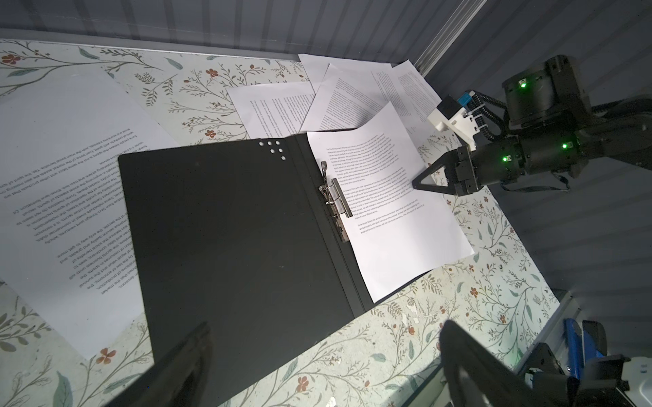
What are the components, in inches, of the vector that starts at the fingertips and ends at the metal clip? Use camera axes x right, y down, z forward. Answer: (0.4, -2.8, 12.1)
